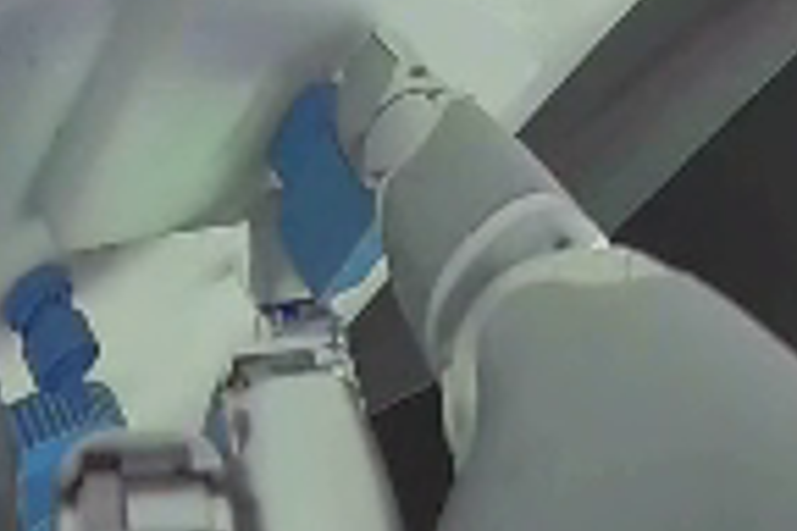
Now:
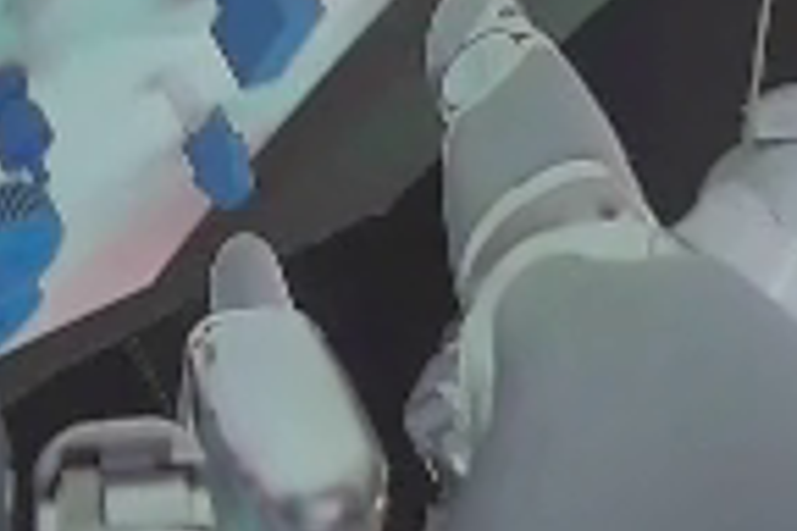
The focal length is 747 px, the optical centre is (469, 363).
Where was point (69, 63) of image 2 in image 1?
[116, 261]
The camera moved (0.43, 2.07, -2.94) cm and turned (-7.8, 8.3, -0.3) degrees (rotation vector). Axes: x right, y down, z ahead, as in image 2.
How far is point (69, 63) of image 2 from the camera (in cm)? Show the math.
In image 1: (116, 261)
Lens distortion: too large to triangulate
Depth by eye ≈ 15.7 cm
